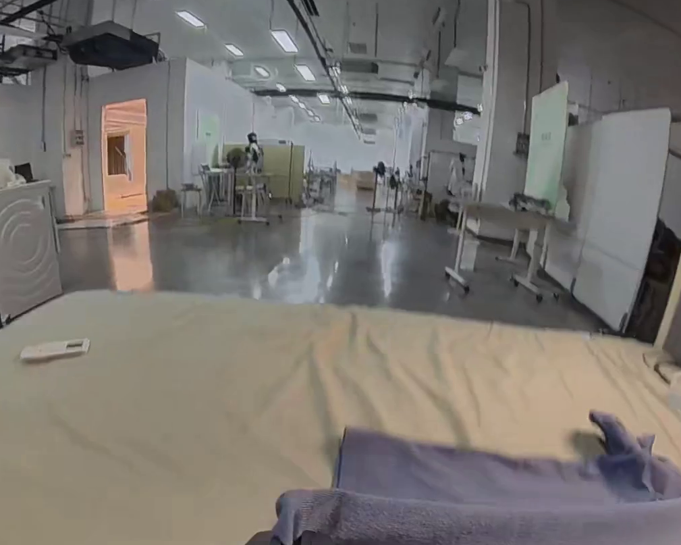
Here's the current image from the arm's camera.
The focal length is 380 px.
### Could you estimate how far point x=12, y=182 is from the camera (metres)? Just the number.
1.992

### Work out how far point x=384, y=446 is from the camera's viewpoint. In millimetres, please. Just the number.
476

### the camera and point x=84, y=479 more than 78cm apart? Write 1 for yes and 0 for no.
0

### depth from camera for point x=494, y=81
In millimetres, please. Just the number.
5373

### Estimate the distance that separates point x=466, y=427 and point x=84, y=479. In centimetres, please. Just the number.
55.3

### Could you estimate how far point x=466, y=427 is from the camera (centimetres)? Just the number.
54.2

